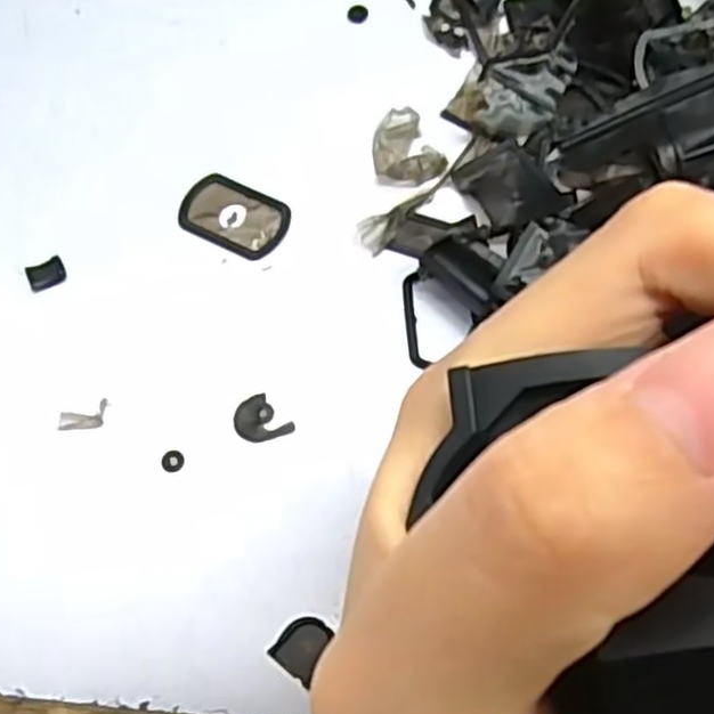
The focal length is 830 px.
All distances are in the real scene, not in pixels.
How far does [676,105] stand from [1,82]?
158mm

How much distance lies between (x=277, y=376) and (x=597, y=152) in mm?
89

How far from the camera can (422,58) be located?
8.22 inches

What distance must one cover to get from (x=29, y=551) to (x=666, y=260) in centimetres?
12.7

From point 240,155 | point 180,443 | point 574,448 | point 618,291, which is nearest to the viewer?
point 574,448

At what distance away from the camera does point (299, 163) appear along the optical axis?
0.196 metres

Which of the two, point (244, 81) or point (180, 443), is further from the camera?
point (244, 81)

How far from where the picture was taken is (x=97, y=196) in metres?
0.192

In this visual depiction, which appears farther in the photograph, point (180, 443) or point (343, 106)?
point (343, 106)

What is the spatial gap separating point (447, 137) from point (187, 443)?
0.094 m

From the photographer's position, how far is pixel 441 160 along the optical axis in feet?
0.639

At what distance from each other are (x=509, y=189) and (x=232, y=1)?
0.088 m

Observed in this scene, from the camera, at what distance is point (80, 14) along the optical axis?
0.214 metres

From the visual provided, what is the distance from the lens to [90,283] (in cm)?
18.3

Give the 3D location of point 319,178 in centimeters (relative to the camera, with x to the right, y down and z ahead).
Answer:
(-0.9, -4.1, 19.5)

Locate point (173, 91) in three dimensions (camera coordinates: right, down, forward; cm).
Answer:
(-4.5, -6.4, 20.4)

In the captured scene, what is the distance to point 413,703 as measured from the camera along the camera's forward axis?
0.234 ft

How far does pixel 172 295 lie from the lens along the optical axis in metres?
0.182

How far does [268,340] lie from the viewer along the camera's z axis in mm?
178

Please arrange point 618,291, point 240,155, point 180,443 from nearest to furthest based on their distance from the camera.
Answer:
point 618,291
point 180,443
point 240,155

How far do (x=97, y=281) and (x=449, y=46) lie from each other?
0.339 feet

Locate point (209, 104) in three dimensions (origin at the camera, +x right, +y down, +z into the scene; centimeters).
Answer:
(-3.6, -6.1, 20.3)

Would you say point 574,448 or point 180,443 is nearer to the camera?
point 574,448
